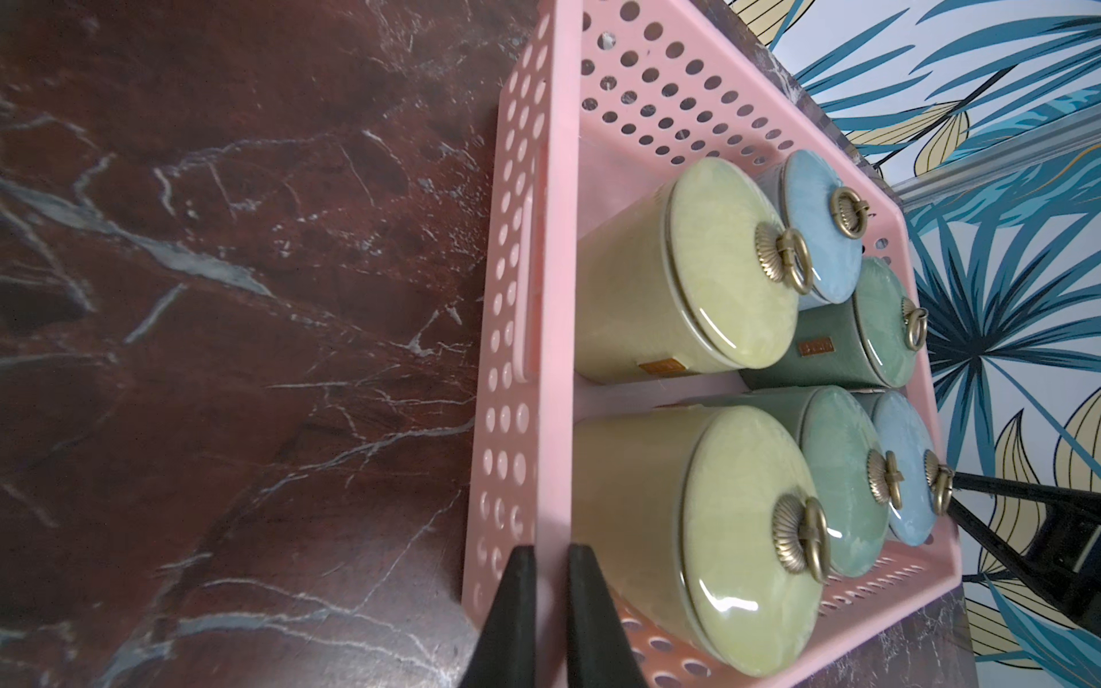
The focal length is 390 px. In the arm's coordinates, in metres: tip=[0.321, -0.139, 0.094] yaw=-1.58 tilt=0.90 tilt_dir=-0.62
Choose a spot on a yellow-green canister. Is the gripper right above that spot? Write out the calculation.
Yellow-green canister: pixel (744, 535)
Going straight down, the gripper lands at: (488, 533)
Error right in the picture ≈ 0.058 m
Error up in the picture ≈ 0.001 m
Picture right, in the arm's axes = (cos(yaw), sin(yaw)) = (cos(-1.58), sin(-1.58)) = (-0.009, -1.000)
Picture up, in the arm's axes = (-sin(yaw), cos(yaw)) = (1.000, -0.009)
Move = error right × picture right + error up × picture up = 0.058 × (-0.009, -1.000) + 0.001 × (1.000, -0.009) = (0.000, -0.058) m
New position = tip + move = (0.321, -0.139) + (0.000, -0.058) = (0.321, -0.197) m
Length of the move = √(0.000² + (-0.058)²) = 0.058 m
Lined up (within 0.02 m)? 0.058 ≥ 0.02, so no
